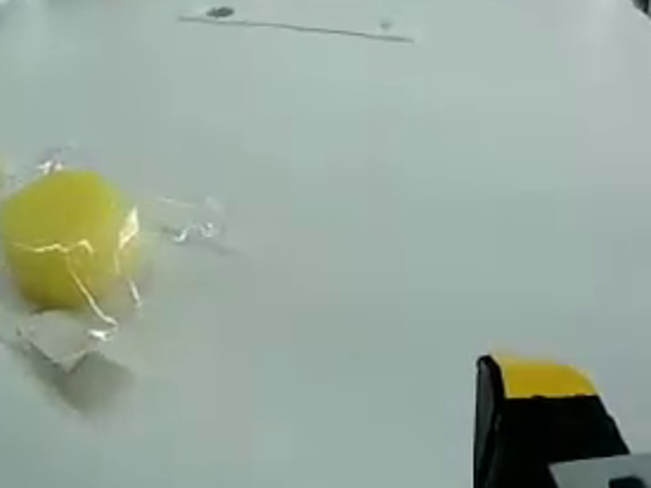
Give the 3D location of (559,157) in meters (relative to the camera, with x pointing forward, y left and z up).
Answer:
(0.367, -0.192, 0.058)

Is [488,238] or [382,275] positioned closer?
[382,275]

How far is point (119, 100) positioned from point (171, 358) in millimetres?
276

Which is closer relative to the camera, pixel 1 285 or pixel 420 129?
pixel 1 285

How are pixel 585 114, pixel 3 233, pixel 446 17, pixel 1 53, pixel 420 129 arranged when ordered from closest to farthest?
pixel 3 233
pixel 420 129
pixel 585 114
pixel 1 53
pixel 446 17

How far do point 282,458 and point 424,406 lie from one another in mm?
67

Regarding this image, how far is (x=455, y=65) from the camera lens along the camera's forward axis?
1.576ft

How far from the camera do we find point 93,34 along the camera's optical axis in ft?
1.728

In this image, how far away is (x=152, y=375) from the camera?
21.9 cm

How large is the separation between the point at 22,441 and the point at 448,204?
0.908 feet

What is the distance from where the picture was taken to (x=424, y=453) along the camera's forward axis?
203 mm

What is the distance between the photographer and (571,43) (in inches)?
21.75

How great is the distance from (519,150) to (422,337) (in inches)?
7.78

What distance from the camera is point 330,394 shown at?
22.2cm

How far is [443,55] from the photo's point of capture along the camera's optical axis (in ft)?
1.633

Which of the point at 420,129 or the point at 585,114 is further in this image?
the point at 585,114

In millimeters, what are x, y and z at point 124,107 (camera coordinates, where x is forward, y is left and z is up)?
(394, 173, 117)

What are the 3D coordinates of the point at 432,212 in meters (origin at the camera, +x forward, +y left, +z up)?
(0.317, -0.069, 0.018)

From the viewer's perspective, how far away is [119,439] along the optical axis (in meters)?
0.193

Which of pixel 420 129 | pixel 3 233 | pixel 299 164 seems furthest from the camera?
pixel 420 129

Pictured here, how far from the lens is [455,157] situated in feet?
1.184

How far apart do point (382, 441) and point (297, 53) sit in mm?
399

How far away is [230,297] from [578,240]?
223mm
